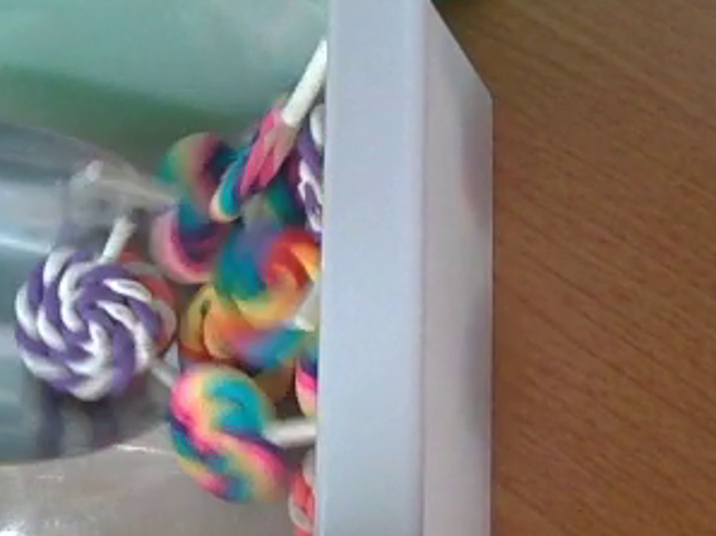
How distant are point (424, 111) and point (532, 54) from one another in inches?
3.45

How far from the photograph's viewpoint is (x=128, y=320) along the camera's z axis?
0.522ft

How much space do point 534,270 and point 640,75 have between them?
39 mm

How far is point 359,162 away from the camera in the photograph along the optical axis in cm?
9.3

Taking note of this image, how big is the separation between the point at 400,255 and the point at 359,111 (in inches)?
0.61

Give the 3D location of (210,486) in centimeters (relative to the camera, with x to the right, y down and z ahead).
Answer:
(-2.4, 3.6, 15.5)

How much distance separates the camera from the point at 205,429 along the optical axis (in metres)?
0.149

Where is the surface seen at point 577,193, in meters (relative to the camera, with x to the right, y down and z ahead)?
(0.039, -0.013, 0.166)

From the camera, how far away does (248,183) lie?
15.2 cm

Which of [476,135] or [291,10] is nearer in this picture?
[291,10]

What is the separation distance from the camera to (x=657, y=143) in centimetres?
16.3

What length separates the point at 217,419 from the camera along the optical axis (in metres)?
0.148

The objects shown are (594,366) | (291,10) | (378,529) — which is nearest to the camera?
(378,529)

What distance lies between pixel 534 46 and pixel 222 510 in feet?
0.340

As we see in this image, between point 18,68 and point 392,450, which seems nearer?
point 392,450

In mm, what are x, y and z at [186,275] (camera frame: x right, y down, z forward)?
(-29, 1, 160)

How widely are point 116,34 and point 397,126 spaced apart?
7.2 cm

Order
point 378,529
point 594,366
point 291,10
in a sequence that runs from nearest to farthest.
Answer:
point 378,529 → point 291,10 → point 594,366

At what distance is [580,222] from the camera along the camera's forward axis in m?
0.165

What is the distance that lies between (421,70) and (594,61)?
8.6 cm

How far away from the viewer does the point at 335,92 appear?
0.095m

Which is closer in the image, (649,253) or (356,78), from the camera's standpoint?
(356,78)

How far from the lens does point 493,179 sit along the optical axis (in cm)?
17.2
